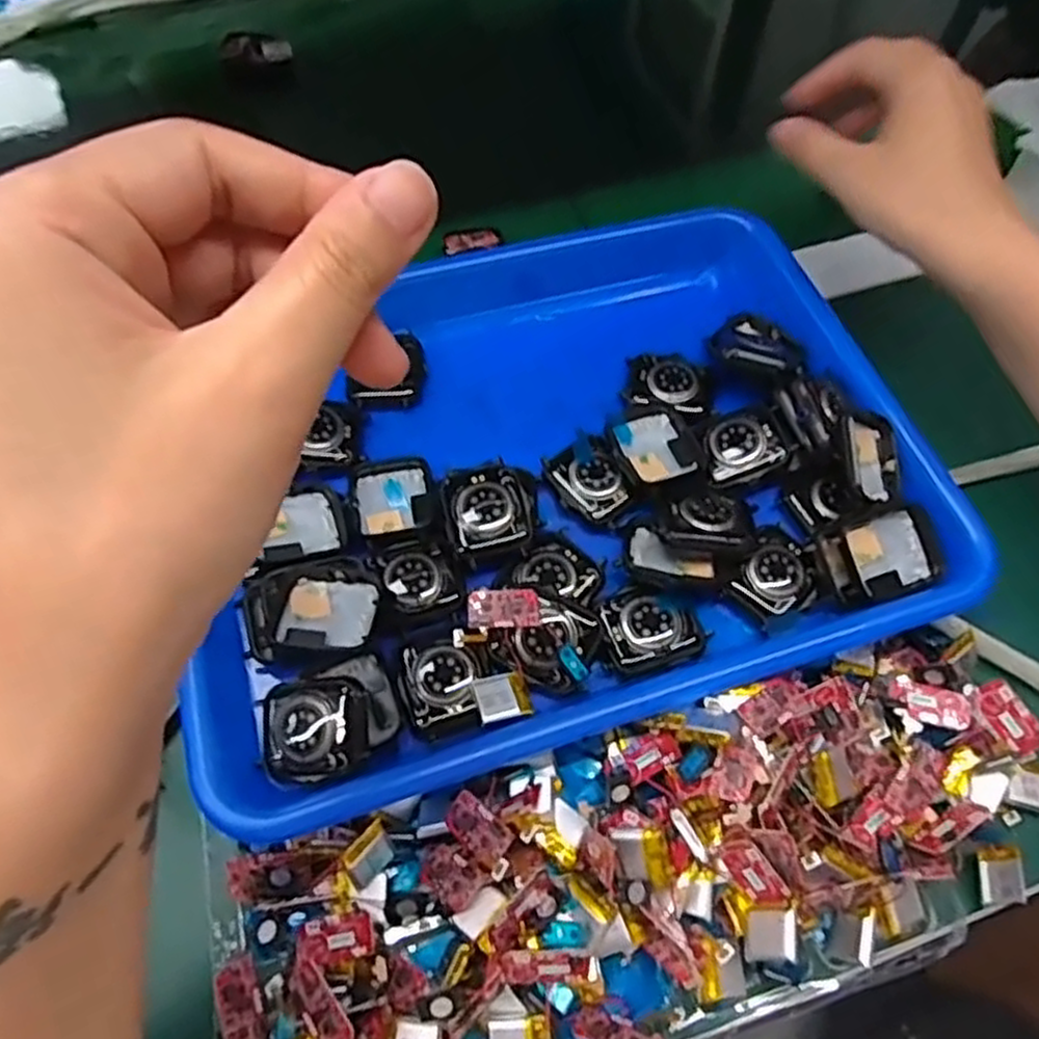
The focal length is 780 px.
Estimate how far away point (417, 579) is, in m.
0.318
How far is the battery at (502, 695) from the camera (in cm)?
30.1
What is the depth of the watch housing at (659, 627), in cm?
31.9
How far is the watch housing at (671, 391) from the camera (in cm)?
37.9
